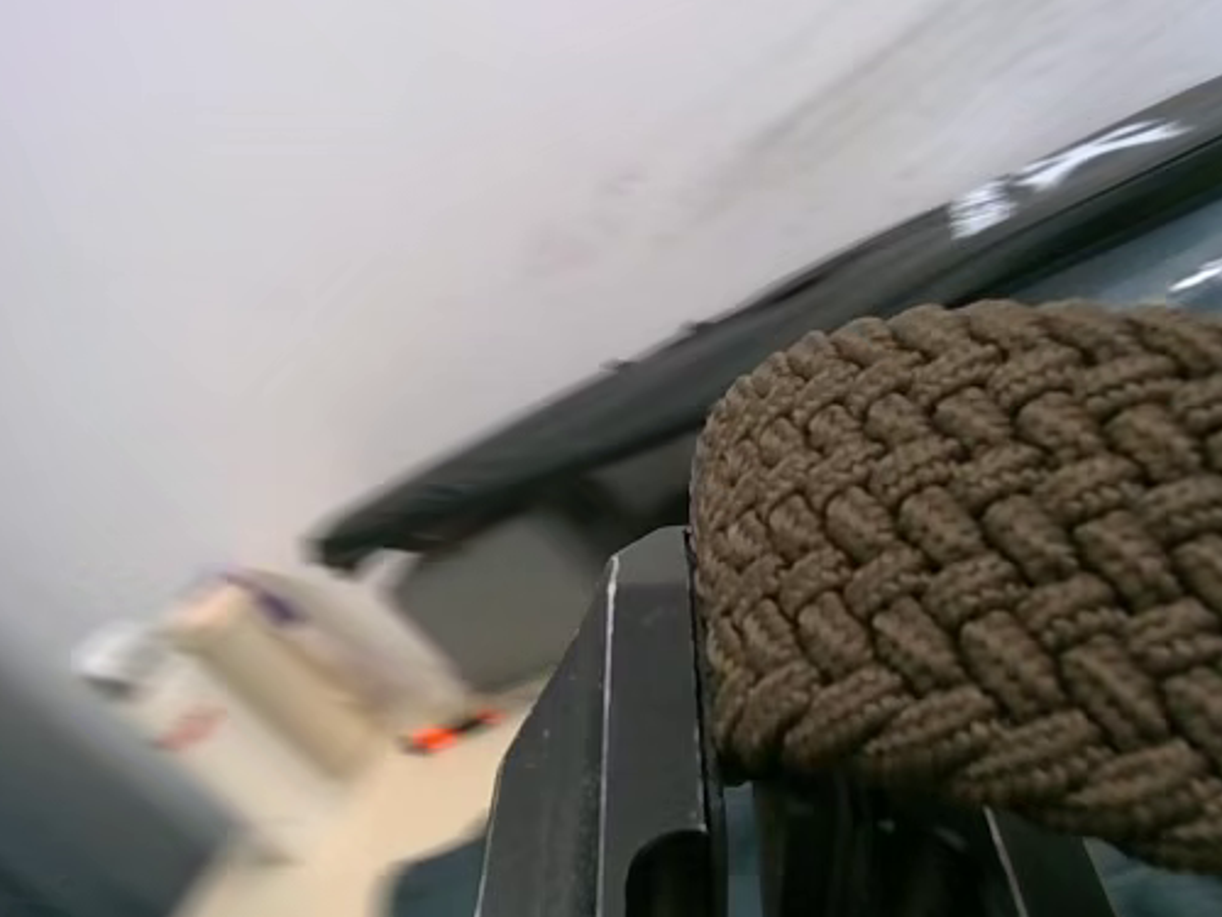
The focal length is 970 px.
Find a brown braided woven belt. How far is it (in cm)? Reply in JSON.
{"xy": [1123, 578], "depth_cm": 6.0}
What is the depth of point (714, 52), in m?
0.584
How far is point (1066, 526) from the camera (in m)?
0.061
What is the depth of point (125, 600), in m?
0.857
